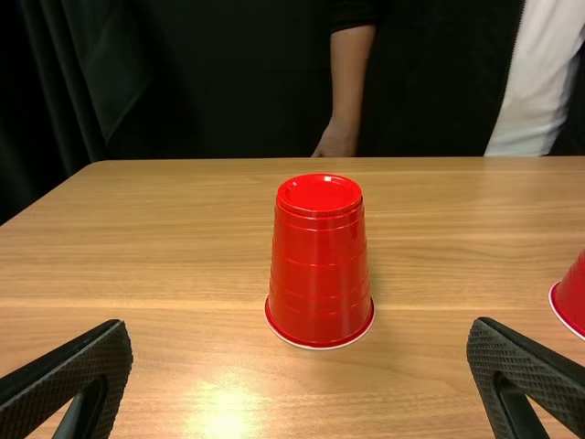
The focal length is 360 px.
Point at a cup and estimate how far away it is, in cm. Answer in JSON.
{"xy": [320, 304], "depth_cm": 26.3}
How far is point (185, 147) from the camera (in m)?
0.70
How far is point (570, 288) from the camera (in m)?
0.29
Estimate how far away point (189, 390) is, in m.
0.25
